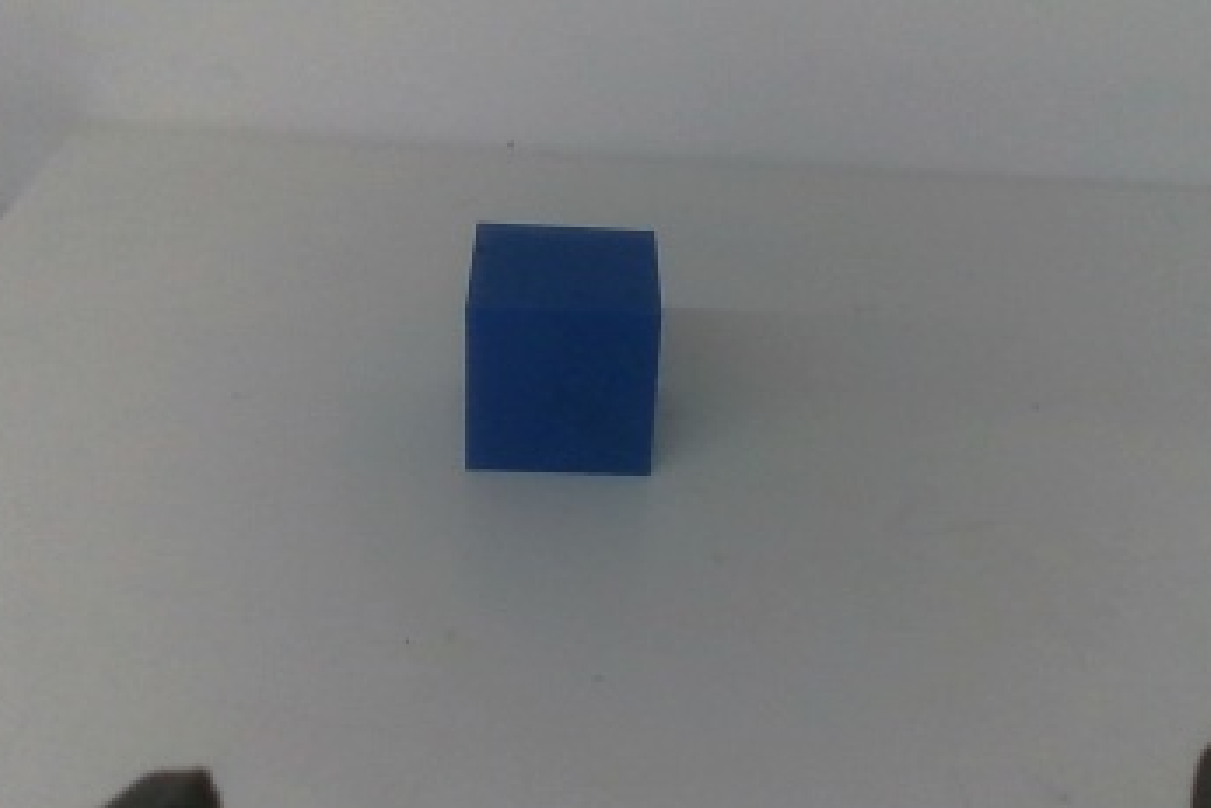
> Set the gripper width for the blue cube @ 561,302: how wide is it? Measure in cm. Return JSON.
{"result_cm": 4.9}
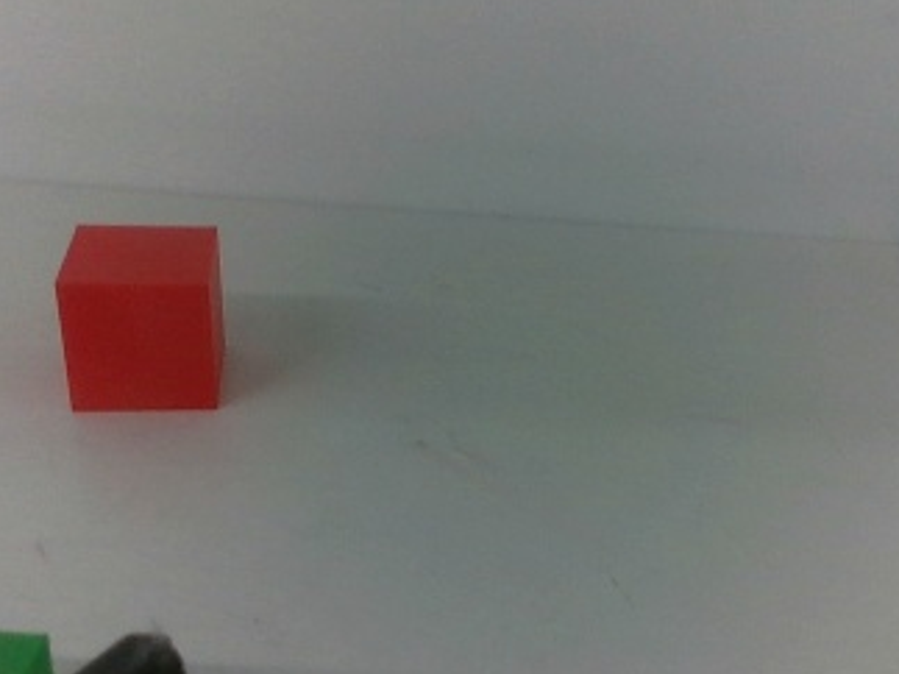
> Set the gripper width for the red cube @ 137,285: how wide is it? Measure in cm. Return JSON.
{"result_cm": 5.2}
